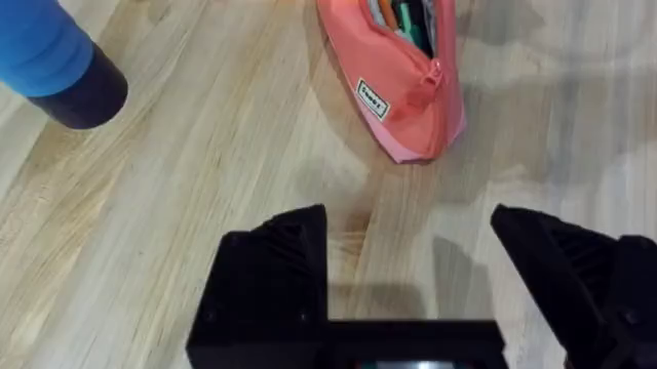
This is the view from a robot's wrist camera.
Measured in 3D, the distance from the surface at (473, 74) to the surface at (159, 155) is 31 cm.
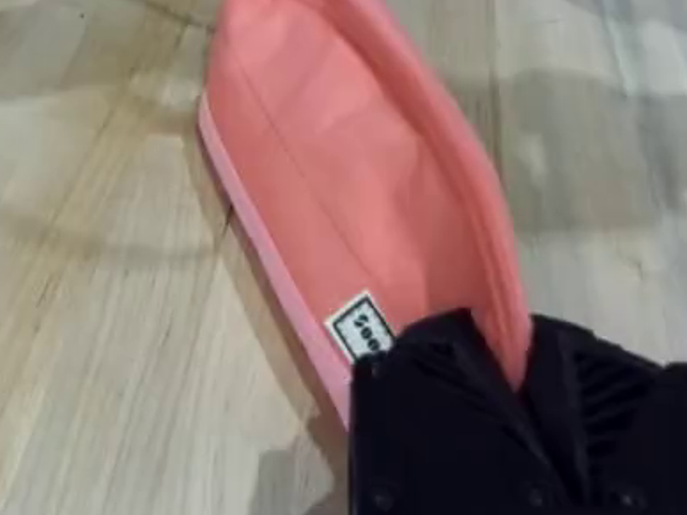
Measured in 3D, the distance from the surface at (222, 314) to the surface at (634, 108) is 31 cm.
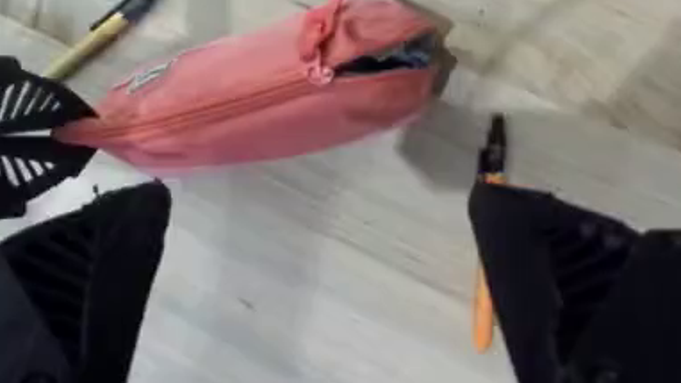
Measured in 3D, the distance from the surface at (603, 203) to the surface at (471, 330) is 11 cm.
